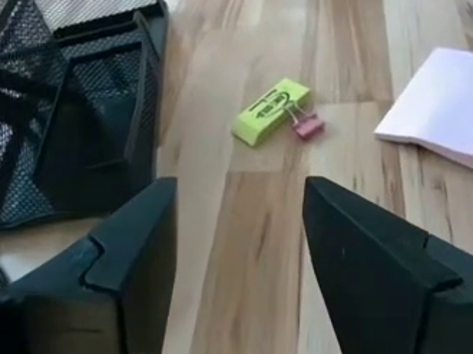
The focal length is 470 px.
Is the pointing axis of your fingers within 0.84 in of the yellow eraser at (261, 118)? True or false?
False.
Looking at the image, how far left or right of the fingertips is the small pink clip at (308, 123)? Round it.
5 cm to the right.
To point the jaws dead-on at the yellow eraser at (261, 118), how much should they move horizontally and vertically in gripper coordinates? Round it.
2 cm to the right; 4 cm down.
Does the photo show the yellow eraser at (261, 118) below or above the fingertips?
Above.
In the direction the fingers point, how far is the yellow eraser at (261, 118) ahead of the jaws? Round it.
16 cm.
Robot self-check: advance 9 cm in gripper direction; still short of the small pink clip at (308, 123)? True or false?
True.
